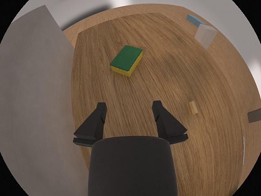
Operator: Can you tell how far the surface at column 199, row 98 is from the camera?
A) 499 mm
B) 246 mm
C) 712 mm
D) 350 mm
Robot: B) 246 mm
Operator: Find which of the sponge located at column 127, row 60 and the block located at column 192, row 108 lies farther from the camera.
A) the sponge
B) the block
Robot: A) the sponge
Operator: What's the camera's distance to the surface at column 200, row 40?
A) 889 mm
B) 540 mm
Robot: A) 889 mm
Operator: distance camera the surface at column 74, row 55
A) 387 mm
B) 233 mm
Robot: A) 387 mm
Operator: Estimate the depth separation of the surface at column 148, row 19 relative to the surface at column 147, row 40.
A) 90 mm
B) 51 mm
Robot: A) 90 mm
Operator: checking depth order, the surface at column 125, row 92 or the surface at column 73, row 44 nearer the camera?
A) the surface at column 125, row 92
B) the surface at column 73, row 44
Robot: A) the surface at column 125, row 92
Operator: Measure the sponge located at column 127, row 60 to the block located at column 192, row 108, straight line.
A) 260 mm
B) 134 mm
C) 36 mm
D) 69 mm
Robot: A) 260 mm
